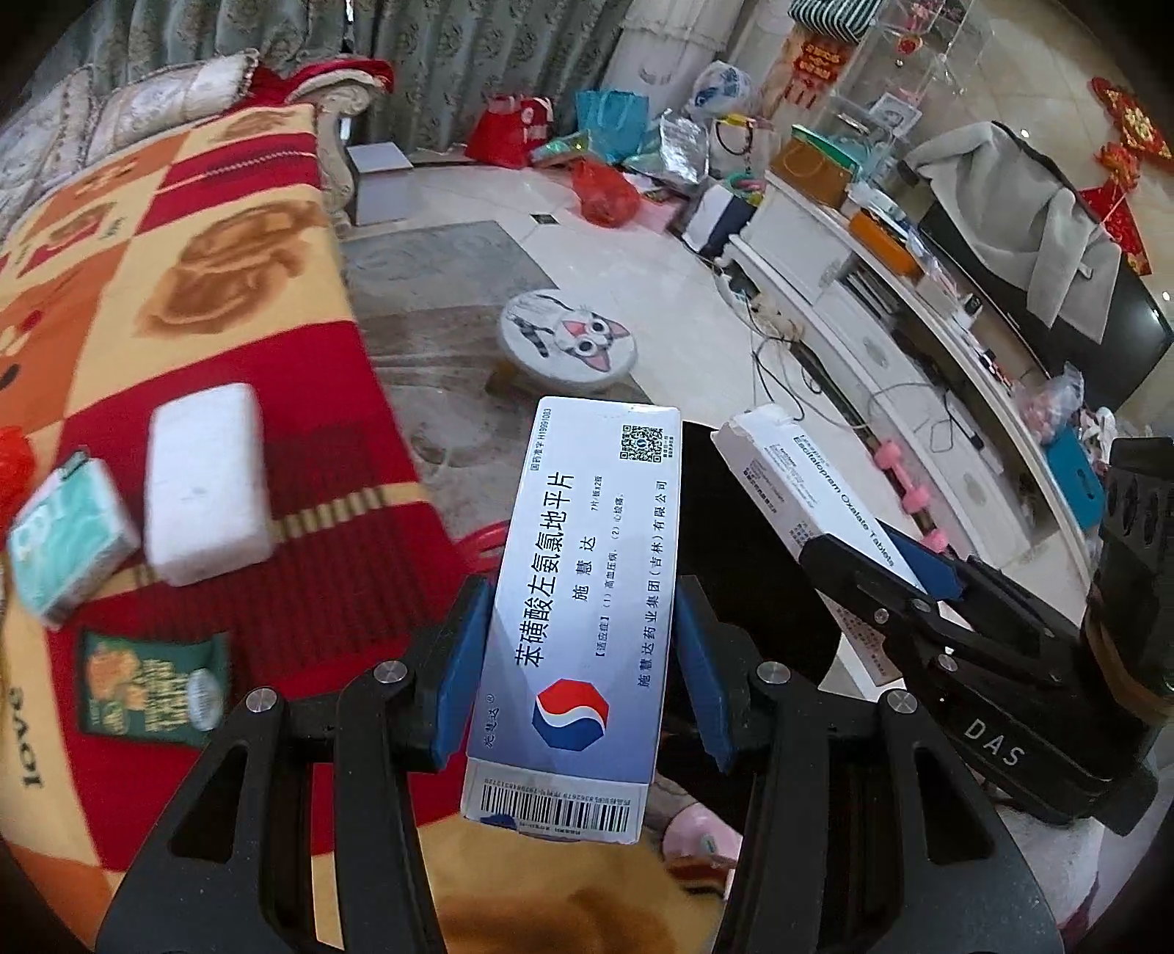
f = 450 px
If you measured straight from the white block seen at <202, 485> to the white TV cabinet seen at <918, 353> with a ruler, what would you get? approximately 166.2 cm
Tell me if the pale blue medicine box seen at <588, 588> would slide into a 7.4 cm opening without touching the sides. yes
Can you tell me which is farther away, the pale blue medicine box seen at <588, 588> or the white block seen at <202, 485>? the white block
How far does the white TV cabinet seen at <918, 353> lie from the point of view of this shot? approximately 113.8 cm
